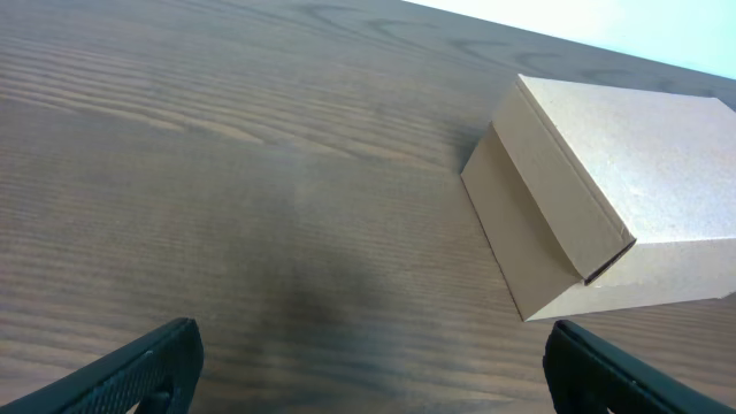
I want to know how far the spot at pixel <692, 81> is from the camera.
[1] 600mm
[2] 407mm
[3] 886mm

1

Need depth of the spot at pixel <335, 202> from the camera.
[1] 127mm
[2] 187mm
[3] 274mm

3

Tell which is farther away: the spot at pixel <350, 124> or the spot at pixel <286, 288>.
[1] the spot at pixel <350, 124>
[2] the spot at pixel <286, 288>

1

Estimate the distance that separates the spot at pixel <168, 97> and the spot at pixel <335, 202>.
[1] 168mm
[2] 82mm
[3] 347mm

1

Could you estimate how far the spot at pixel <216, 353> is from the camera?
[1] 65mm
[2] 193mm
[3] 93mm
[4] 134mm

2

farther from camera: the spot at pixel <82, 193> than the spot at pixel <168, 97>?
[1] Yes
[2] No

2

